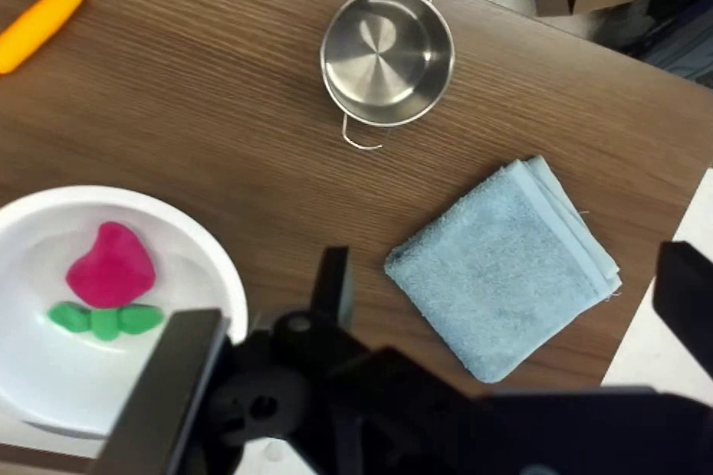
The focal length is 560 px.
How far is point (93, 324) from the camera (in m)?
0.458
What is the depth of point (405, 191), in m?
0.506
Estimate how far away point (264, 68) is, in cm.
45.8
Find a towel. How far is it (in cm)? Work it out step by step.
Position in the image: (502, 270)
Edges: (432, 326), (579, 213)
Span in the image = √((579 − 432)² + (326 − 213)²) = 185 px
True span ≈ 17.0 cm
Distance from the camera = focal length × true span ÷ span in the image = 560 × 17.0 ÷ 185 = 51.5 cm
